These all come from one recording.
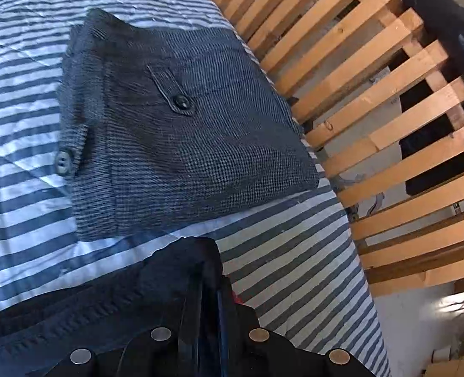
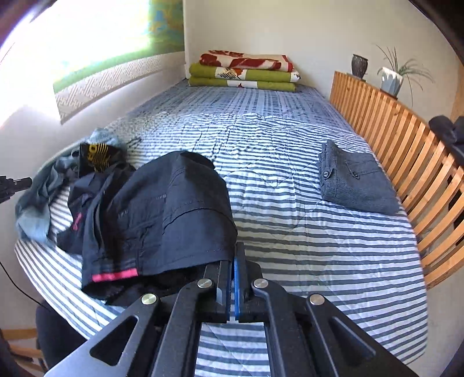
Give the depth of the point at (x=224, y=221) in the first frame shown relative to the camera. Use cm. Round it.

26 cm

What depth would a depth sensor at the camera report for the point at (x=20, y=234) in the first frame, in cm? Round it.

16 cm

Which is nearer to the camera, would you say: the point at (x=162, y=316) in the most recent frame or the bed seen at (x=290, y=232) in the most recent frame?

The point at (x=162, y=316) in the most recent frame

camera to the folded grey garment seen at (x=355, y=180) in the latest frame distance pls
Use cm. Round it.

37 cm

